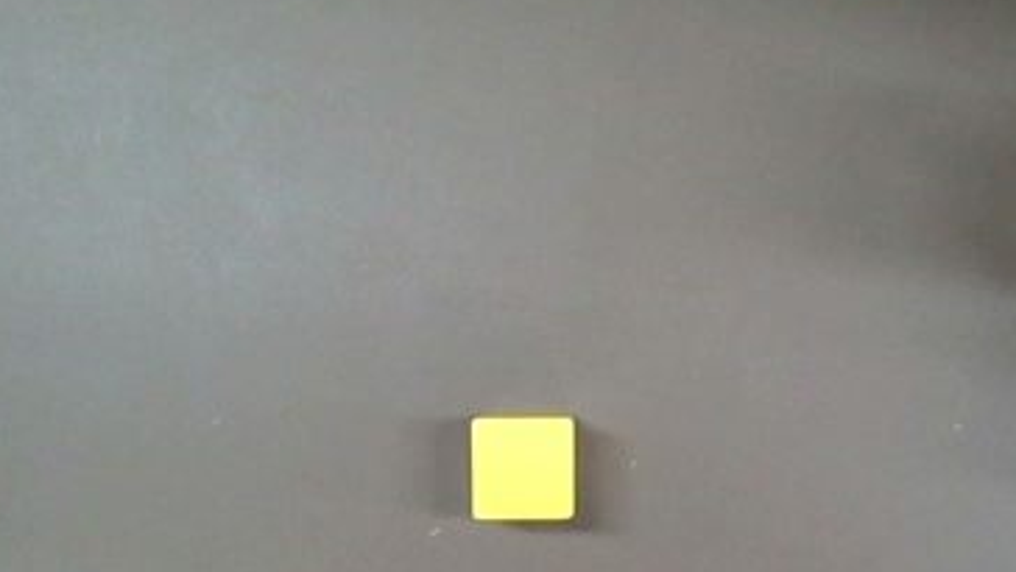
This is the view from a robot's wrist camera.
**Question:** Give me the width of the yellow block, please. (Unit: cm)
**Answer:** 4.8 centimeters

**Question:** How far away from the viewer does the yellow block sit? (Unit: cm)
**Answer:** 52.2 centimeters

